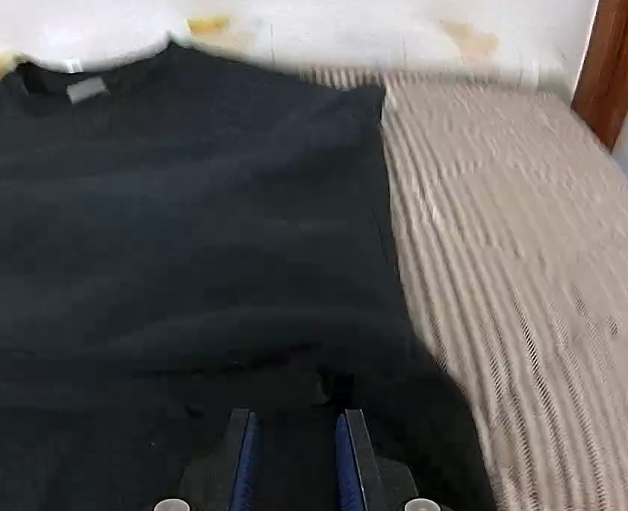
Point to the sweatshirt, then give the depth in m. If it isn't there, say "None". (138, 216), 0.226 metres
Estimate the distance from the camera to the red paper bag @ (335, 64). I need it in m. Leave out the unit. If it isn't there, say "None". None
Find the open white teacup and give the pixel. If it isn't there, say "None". None
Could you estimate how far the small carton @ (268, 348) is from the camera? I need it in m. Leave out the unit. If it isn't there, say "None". None
